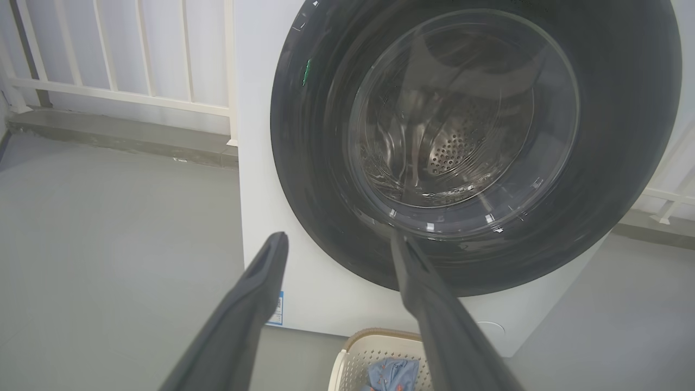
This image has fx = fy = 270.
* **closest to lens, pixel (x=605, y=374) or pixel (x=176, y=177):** pixel (x=605, y=374)
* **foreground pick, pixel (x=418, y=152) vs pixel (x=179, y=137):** pixel (x=418, y=152)
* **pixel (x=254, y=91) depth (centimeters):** 33
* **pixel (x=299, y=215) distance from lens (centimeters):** 38
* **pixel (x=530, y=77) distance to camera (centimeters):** 32
